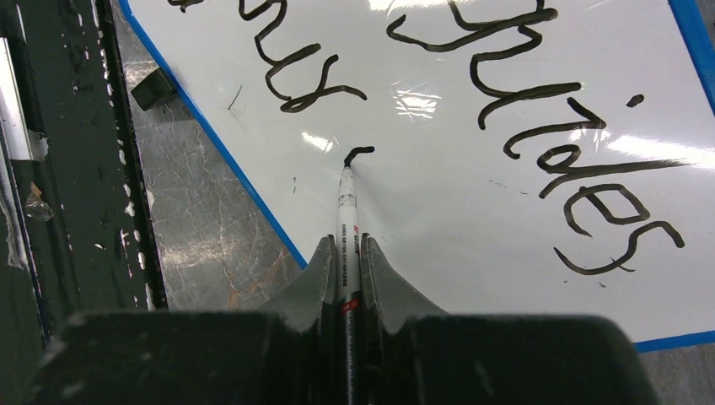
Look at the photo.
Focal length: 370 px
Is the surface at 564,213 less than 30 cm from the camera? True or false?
True
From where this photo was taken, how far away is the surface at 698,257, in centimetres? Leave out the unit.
14.9
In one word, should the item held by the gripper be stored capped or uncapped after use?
Capped
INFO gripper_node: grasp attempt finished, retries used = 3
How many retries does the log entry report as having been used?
3 retries
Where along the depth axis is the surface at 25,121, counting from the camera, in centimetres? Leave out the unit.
21.3
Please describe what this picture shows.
A gripper holds a slim white marker against a blue-edged whiteboard that already bears dark handwriting, with a grey marbled surface beneath.
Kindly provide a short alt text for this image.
A robotic gripper writes on a whiteboard with a marker.
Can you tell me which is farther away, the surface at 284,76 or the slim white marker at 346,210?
surface at 284,76
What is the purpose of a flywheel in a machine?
A flywheel stores rotational energy and helps to keep the speed of a machine steady.
